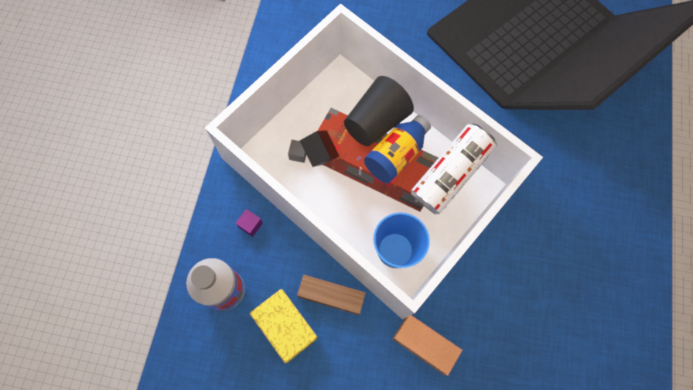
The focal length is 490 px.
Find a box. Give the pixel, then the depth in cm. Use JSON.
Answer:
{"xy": [427, 345], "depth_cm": 72.6}

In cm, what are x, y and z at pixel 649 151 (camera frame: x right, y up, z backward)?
(53.2, 7.7, -86.7)

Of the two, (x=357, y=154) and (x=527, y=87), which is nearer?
(x=357, y=154)

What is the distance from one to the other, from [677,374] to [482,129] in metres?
1.309

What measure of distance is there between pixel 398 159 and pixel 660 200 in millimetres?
477

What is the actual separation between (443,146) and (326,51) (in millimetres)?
261

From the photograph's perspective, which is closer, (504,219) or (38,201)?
(504,219)

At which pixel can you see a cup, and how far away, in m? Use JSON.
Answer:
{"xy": [401, 240], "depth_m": 0.799}

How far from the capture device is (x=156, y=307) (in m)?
1.517

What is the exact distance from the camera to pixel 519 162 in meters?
0.759

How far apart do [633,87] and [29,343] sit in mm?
1706

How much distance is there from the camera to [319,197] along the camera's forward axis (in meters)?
0.822

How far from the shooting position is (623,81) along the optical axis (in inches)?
28.30

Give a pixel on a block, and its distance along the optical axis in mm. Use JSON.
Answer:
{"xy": [319, 148], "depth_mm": 731}

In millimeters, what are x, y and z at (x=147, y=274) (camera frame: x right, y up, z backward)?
(-624, -249, -1548)

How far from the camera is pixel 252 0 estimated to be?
187.7 cm

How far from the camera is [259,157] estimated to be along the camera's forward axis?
842 millimetres

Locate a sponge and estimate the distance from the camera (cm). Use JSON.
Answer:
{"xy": [284, 326], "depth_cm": 72.1}

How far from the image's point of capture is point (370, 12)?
0.942 meters

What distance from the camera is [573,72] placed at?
0.829m

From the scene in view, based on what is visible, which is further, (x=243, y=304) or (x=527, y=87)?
(x=527, y=87)
